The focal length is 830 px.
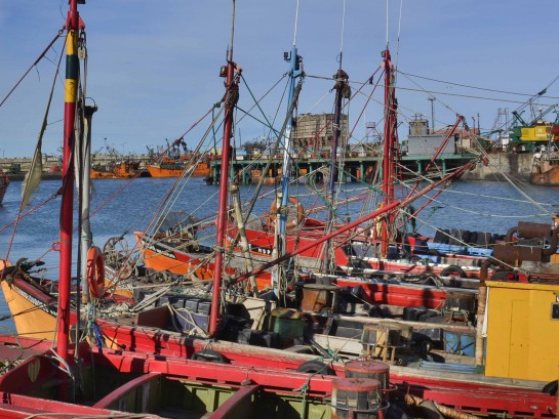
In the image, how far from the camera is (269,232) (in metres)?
33.2

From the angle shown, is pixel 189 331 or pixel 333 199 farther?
pixel 333 199

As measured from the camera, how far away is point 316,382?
1279 centimetres

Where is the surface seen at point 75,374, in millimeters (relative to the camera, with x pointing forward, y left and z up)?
(12772, 3164, -2559)

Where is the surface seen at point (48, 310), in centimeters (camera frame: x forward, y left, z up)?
(1707, 482, -213)

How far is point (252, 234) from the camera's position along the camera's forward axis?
104ft

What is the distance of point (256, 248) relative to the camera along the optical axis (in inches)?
1160

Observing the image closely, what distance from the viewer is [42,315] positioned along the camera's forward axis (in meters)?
18.9

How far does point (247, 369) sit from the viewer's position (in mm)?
12913

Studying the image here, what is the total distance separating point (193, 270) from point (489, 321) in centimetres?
730

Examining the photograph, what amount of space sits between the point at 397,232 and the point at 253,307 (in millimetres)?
15540

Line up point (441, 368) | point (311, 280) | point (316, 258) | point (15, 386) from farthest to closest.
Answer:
point (316, 258) > point (311, 280) > point (441, 368) > point (15, 386)

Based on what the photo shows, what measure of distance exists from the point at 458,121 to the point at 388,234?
24.9 feet

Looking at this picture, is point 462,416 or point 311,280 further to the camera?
point 311,280

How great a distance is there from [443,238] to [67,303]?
30033 millimetres

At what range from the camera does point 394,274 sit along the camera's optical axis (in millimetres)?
25751

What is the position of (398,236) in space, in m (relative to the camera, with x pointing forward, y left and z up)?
(33.44, -4.52, -1.00)

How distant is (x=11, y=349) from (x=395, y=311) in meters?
9.92

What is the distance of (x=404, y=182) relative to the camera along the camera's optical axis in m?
22.8

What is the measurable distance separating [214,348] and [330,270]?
362 inches

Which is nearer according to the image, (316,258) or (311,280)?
(311,280)

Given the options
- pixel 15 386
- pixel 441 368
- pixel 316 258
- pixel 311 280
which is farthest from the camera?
pixel 316 258

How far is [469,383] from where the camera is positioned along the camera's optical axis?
13.0 m
